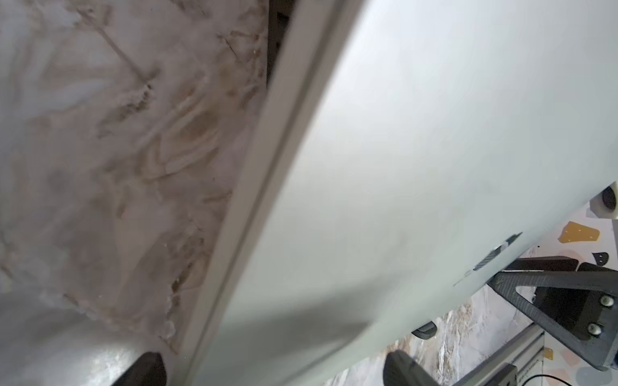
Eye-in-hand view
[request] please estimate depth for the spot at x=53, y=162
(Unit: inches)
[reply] 4 in
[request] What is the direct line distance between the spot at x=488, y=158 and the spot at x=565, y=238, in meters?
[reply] 0.71 m
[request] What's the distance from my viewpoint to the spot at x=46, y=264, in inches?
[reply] 4 in
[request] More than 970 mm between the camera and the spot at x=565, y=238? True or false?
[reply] false
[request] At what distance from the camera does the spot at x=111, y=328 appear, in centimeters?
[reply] 11 cm
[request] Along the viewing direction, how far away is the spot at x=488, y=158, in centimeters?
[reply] 7 cm
